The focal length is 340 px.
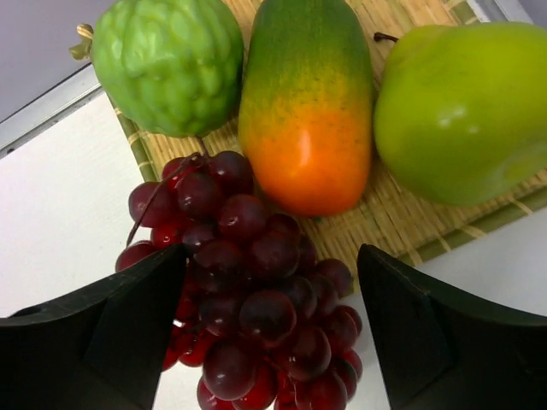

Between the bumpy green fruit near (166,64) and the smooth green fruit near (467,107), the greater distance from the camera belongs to the bumpy green fruit.
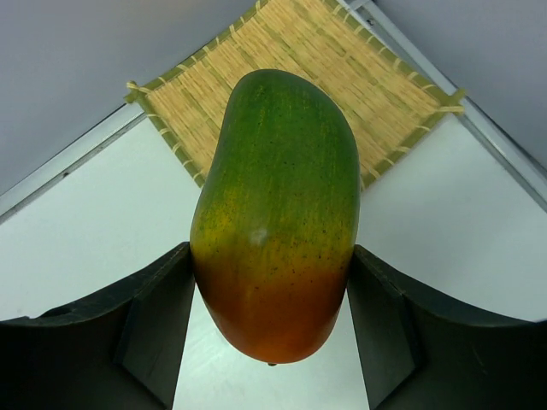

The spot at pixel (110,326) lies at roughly 7.0 cm from the camera.
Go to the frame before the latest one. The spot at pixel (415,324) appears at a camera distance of 9.0 cm.
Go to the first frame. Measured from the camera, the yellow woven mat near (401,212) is 17.8 cm away.
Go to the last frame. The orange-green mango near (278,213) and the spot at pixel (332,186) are 2.2 cm apart.
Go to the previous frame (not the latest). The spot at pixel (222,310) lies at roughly 12.3 cm from the camera.
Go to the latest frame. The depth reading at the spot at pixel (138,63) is 33.1 cm.
